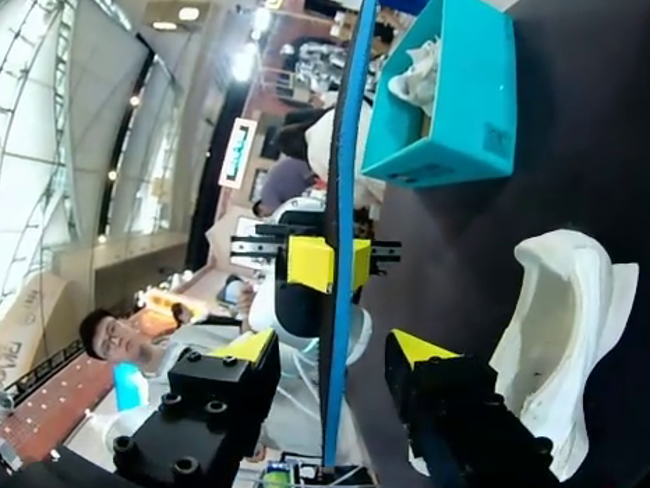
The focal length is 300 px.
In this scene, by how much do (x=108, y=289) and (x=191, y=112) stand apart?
4.523 metres

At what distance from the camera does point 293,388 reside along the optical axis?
86.8 cm

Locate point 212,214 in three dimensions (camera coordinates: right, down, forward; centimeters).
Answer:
(-296.0, -75.9, 732.7)

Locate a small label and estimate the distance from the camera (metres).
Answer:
(495, 138), 0.328 metres

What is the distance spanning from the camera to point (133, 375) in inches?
46.91

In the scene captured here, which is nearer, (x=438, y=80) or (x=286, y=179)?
(x=438, y=80)

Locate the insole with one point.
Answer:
[342,161]

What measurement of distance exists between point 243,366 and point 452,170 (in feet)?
1.385

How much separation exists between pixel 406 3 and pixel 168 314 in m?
5.792

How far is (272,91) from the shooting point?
611.8 centimetres

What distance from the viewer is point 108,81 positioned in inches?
153.64

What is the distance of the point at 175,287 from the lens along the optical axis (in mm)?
6366

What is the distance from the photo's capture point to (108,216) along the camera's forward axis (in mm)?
4958

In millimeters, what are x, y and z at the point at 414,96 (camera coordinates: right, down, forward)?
(187, -305, 538)

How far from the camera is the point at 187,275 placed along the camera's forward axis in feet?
23.788

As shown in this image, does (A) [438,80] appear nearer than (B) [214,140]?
Yes

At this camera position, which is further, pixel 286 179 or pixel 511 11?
pixel 286 179

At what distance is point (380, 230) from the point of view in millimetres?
892

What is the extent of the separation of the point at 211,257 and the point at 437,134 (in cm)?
794.1
